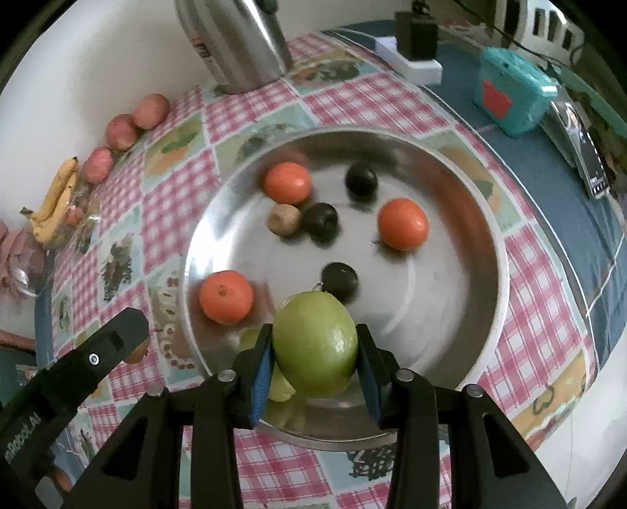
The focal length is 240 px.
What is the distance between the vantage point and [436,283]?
0.15m

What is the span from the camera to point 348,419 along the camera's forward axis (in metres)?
0.13

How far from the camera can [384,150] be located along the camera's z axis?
16.9cm

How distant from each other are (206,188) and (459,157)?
25.6 centimetres

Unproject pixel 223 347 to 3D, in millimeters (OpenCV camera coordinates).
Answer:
(-66, 58, 164)

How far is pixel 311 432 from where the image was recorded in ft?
0.40

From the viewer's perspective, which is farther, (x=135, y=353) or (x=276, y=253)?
(x=276, y=253)

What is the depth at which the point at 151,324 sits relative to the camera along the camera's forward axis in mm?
204

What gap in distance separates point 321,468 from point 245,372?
12.6 cm

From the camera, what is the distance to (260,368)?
0.271 feet

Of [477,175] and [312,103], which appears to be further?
[312,103]

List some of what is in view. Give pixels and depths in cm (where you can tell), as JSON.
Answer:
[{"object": "blue box", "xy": [509, 92]}, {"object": "green apple", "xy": [315, 344], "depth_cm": 9.1}, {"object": "steel bowl", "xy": [497, 250], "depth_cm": 11.8}]

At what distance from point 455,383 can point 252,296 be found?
0.15 metres

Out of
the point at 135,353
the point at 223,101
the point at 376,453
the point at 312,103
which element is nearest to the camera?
the point at 135,353

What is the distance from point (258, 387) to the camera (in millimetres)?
76

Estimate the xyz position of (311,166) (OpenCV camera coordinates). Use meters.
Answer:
(-0.001, -0.088, 0.193)

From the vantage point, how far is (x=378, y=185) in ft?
0.59

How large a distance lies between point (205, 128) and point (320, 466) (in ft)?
1.28
